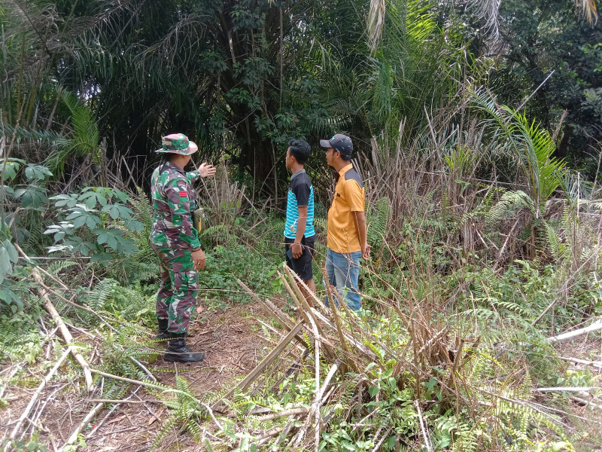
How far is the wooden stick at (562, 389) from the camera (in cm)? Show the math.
Edges: (534, 389), (595, 389)
Actual size ≈ 34.6 cm
Apparent size = 595 − 534 = 61 px
Focal length ≈ 480 px
Depth = focal length × actual size ÷ apparent size = 480 × 34.6 ÷ 61 = 272.3 cm
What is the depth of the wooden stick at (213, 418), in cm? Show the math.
Edges: (201, 401), (223, 431)
Actual size ≈ 21.3 cm
Apparent size = √((223 − 201)² + (431 − 401)²) = 37 px
Depth = focal length × actual size ÷ apparent size = 480 × 21.3 ÷ 37 = 276.3 cm
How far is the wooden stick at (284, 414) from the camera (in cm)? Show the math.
Edges: (258, 418), (309, 409)
Actual size ≈ 26.6 cm
Apparent size = √((309 − 258)² + (418 − 409)²) = 52 px
Depth = focal length × actual size ÷ apparent size = 480 × 26.6 ÷ 52 = 245.5 cm
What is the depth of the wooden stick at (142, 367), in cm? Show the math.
Edges: (131, 356), (156, 381)
Actual size ≈ 26.2 cm
Apparent size = √((156 − 131)² + (381 − 356)²) = 35 px
Depth = focal length × actual size ÷ apparent size = 480 × 26.2 ÷ 35 = 359.3 cm
